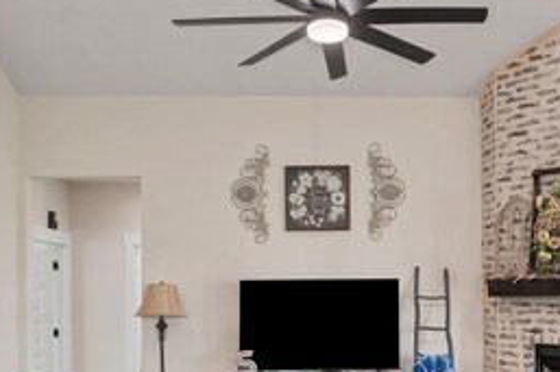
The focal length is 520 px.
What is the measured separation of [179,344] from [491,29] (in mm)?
3779

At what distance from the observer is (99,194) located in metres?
6.15

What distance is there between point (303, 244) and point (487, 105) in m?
2.08

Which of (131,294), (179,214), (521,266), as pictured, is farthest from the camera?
(131,294)

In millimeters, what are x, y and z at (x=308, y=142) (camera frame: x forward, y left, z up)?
(5053, -291, 355)

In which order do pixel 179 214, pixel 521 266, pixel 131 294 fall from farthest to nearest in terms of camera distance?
pixel 131 294 > pixel 179 214 > pixel 521 266

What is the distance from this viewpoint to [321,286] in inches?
179

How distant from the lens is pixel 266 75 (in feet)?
16.1

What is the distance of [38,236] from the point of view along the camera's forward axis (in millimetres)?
5232

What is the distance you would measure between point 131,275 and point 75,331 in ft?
2.83

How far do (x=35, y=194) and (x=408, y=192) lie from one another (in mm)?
3511

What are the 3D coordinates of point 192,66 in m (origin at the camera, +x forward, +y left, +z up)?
(4.90, 0.71, 0.96)

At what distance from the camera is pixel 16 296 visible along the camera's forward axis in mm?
4813

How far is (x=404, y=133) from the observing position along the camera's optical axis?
16.4 ft

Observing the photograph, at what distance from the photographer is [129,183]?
6059mm

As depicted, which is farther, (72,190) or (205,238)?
(72,190)

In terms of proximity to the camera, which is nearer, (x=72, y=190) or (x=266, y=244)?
(x=266, y=244)

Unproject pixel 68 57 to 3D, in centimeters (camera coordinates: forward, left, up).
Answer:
(491, 174, 100)

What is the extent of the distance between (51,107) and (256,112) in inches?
74.3

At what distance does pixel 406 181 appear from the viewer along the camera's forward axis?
16.1 feet

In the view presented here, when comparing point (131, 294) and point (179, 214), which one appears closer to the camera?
point (179, 214)

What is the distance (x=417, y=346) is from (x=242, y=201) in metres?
2.09

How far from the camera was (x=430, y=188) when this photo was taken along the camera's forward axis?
4.86 meters
